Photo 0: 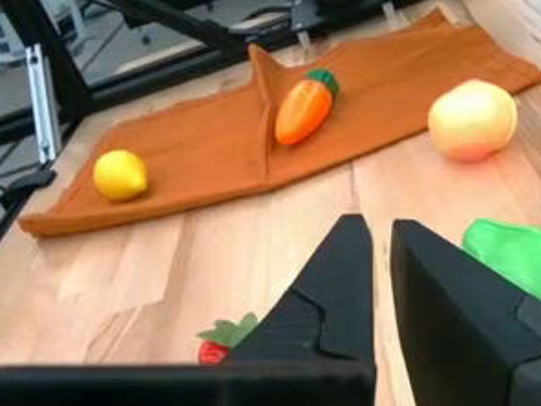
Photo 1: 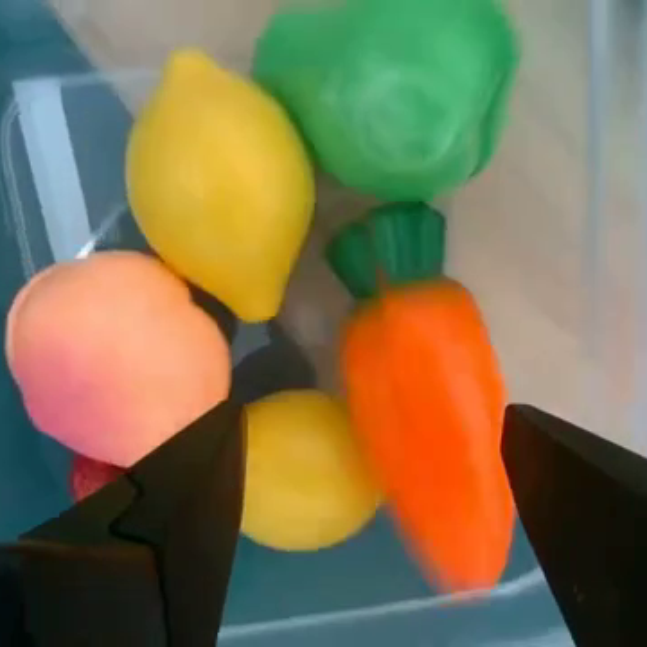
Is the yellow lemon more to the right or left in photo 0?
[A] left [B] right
[A] left

